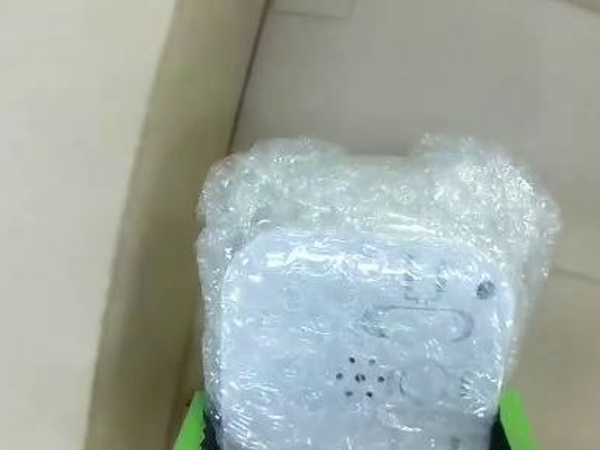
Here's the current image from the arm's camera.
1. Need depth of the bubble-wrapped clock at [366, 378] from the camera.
13.0 centimeters
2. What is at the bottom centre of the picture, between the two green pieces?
A white device in bubble wrap
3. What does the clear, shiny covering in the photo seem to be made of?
Clear plastic
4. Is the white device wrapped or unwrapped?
The white device is wrapped.
